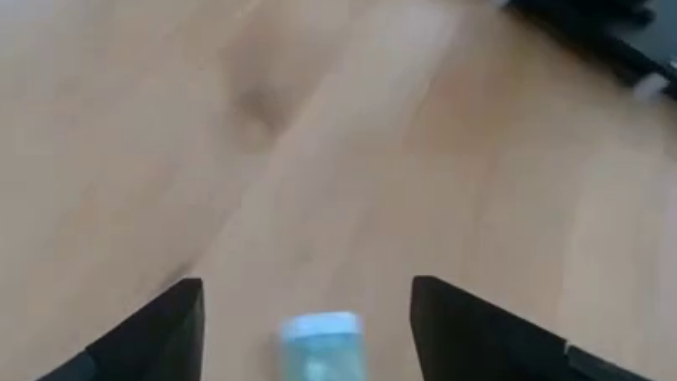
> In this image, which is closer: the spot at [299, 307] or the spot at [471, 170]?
the spot at [299, 307]
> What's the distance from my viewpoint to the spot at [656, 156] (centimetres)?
around 34.2 centimetres
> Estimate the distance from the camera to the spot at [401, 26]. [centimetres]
around 31.2 centimetres
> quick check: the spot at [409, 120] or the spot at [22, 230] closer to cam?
the spot at [22, 230]
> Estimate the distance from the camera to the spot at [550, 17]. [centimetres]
around 36.2 centimetres
